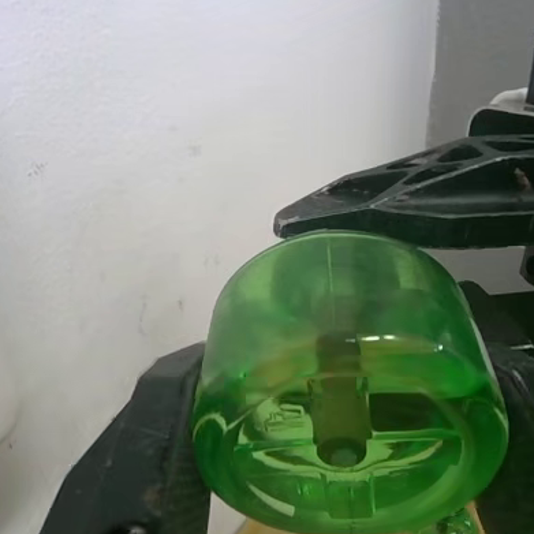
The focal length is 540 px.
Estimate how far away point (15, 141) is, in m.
0.184
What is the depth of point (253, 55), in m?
0.307
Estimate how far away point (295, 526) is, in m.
0.078
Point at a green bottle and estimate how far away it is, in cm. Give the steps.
Location: (348, 414)
Endpoints: (204, 360), (504, 414)
Apparent size = √((504 - 204)² + (414 - 360)²) = 305 px
Real size ≈ 4.0 cm
Distance from the camera = focal length × real size / apparent size = 540 × 4.0 / 305 = 7.1 cm
